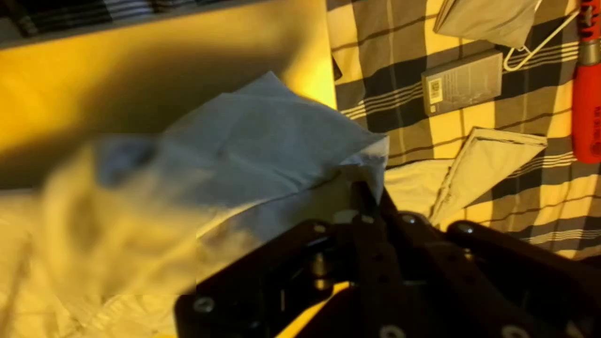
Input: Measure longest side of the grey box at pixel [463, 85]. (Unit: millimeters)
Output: I'd say 181 millimeters.
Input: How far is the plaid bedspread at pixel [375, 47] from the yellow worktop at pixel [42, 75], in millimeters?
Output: About 601 millimeters apart.
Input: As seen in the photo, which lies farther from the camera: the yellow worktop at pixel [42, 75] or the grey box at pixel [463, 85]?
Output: Looks like the grey box.
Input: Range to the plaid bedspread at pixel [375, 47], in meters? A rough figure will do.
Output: The plaid bedspread at pixel [375, 47] sits about 0.73 meters away.
